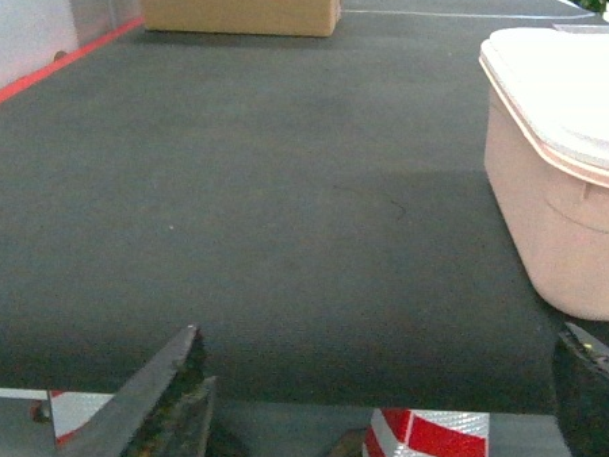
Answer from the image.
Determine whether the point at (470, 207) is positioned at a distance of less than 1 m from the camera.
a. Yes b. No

a

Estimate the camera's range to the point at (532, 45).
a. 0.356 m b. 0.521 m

b

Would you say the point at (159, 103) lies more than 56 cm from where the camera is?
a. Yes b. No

a

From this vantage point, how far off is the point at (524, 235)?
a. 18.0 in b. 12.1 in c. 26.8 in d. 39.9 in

a

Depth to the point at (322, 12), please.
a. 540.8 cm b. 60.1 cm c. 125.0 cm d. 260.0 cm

c

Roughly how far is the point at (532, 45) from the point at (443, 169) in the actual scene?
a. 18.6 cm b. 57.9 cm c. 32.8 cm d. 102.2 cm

a

